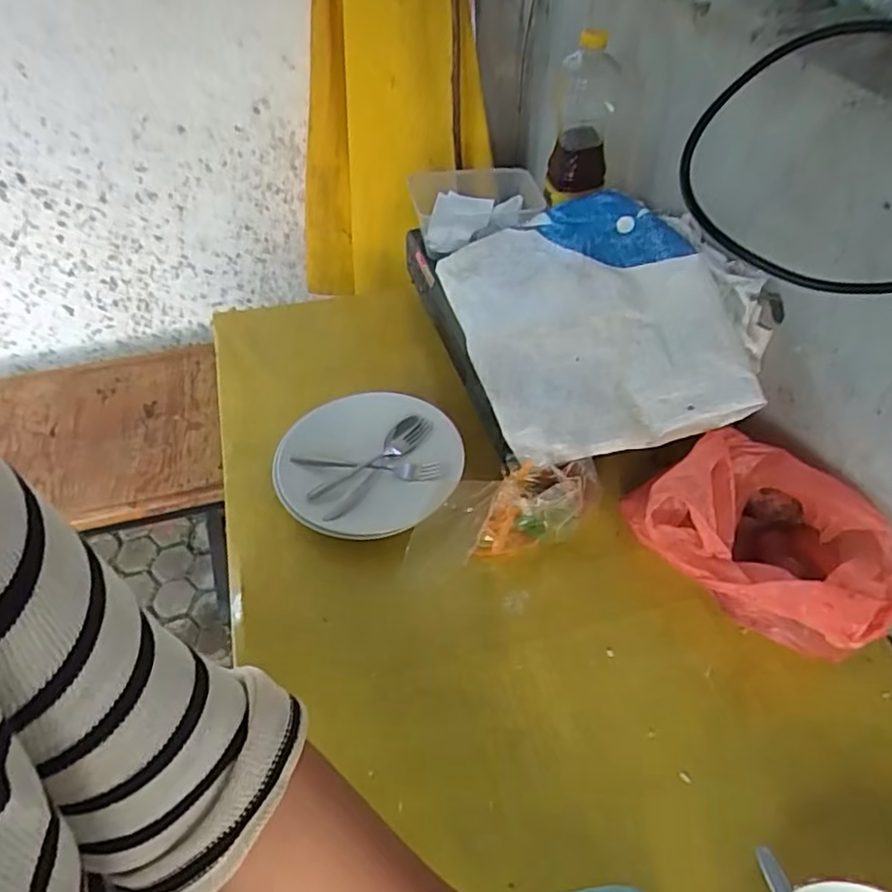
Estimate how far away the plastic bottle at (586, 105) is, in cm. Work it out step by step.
Edges: (595, 28), (571, 198)
True size: about 20.9 cm
Size in pixels = sqrt((595 - 571)^2 + (198 - 28)^2) = 172 px
Focal length: about 660 px
Distance from the camera = focal length * true size / size in pixels = 660 * 20.9 / 172 = 80.2 cm
